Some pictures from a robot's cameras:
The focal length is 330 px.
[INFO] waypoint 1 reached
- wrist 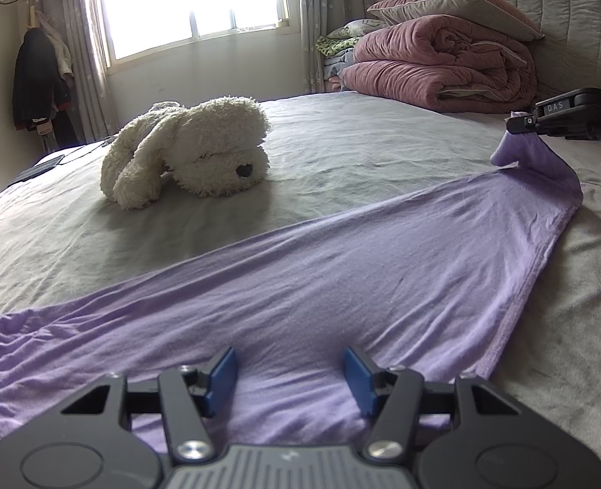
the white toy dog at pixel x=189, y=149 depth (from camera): 33.7 cm
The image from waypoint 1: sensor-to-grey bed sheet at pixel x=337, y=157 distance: 44.1 cm
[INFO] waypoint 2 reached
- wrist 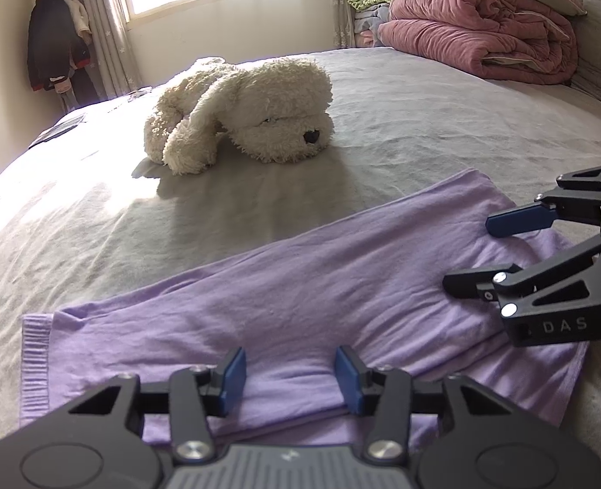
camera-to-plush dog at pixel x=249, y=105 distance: 30.7 cm
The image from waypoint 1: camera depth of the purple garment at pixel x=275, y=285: 19.4 cm
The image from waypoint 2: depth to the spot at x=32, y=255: 27.6 cm
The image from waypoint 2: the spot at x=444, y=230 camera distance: 21.2 cm
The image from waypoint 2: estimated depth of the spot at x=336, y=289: 18.2 cm
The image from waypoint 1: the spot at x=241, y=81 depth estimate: 211.6 cm
